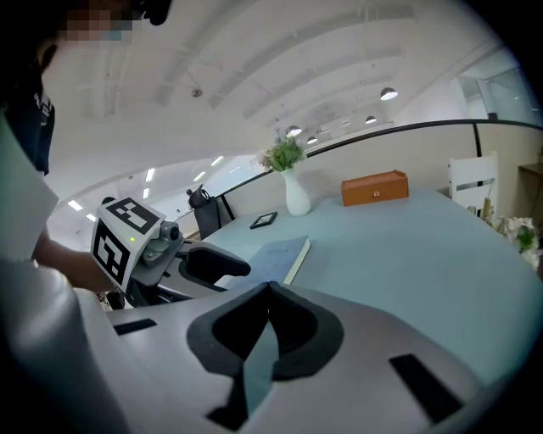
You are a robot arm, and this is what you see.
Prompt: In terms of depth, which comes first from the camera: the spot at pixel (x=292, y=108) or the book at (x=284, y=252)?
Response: It looks like the book at (x=284, y=252) is nearer.

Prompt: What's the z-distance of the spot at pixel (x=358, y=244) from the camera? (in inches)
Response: Looks like 9.6 in.

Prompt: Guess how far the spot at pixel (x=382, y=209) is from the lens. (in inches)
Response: The spot at pixel (x=382, y=209) sits about 12.7 in away.

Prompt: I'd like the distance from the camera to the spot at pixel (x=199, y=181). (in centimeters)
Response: The depth is 477.8 cm.

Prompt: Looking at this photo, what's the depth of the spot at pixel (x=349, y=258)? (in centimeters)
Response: The spot at pixel (x=349, y=258) sits about 22.2 cm away.

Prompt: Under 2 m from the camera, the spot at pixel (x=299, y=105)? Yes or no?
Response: No

